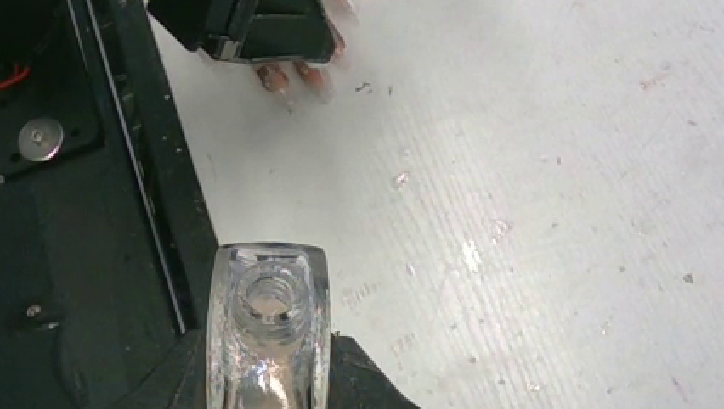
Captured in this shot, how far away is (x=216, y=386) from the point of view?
0.389ft

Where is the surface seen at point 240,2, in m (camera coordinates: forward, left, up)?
(0.327, 0.054, 0.089)

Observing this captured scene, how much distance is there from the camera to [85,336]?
1.297ft

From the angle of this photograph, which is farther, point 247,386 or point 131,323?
point 131,323

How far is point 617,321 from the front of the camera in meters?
0.38

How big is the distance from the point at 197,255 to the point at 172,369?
0.30 meters

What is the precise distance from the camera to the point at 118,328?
39.7cm

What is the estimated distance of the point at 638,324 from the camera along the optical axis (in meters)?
0.38

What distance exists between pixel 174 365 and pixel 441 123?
32.5 cm

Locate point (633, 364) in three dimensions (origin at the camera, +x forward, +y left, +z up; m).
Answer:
(0.373, -0.132, -0.079)

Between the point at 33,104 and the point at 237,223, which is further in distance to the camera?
the point at 33,104

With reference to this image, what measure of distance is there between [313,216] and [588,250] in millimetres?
146

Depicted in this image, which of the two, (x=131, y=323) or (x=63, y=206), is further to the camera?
(x=63, y=206)

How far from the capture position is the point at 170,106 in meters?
0.45

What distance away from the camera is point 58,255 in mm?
413

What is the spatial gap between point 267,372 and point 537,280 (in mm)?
292

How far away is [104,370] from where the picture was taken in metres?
0.39
